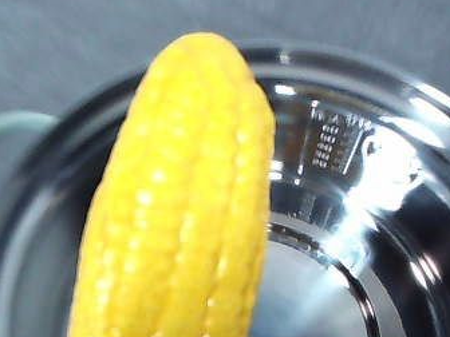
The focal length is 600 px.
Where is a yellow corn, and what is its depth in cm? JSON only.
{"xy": [174, 236], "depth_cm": 10.8}
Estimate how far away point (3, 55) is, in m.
0.451
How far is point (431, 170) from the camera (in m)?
0.248
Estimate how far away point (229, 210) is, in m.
0.111
